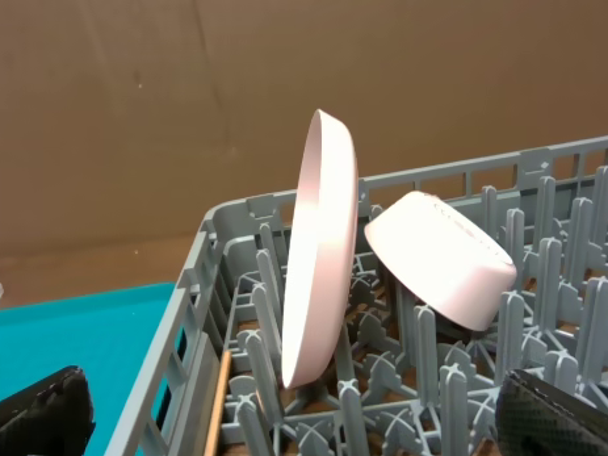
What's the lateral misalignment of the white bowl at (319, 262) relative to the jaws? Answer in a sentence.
Measured sideways from the fingers, the position of the white bowl at (319, 262) is 1.3cm to the right.
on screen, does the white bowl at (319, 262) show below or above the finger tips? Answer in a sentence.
In the picture, the white bowl at (319, 262) is above the finger tips.
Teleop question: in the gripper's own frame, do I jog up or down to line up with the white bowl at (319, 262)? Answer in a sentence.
For pointing at the white bowl at (319, 262), the required vertical shift in the gripper's frame is down.
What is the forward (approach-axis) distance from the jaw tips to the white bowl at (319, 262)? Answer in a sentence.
The forward offset of the white bowl at (319, 262) from the gripper's fingertips along the approach axis is 10.9cm.
